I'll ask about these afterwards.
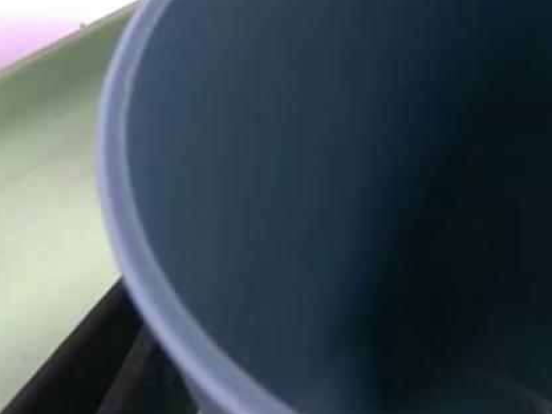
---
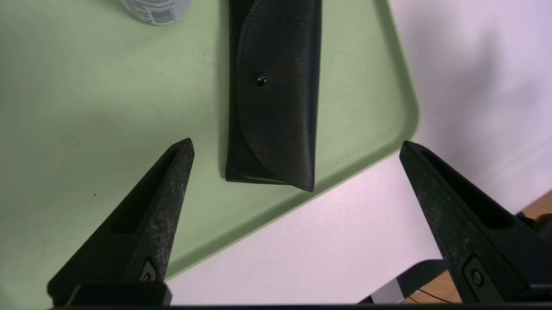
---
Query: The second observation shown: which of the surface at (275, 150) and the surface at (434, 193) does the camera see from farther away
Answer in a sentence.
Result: Looking at the surface at (275, 150) and the surface at (434, 193), the one further back is the surface at (275, 150).
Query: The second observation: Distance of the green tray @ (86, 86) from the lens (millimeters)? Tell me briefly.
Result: The green tray @ (86, 86) is at a depth of 201 mm.
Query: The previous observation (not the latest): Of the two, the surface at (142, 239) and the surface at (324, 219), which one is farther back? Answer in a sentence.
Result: Measured from the camera, the farther of the surface at (142, 239) and the surface at (324, 219) is the surface at (324, 219).
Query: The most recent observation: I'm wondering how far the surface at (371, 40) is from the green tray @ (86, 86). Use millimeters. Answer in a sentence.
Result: The green tray @ (86, 86) and the surface at (371, 40) are 246 mm apart.
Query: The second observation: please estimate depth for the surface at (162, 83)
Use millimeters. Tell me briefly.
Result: The surface at (162, 83) sits 215 mm from the camera.
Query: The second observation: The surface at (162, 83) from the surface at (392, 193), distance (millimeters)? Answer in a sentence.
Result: The Euclidean distance from the surface at (162, 83) to the surface at (392, 193) measures 247 mm.
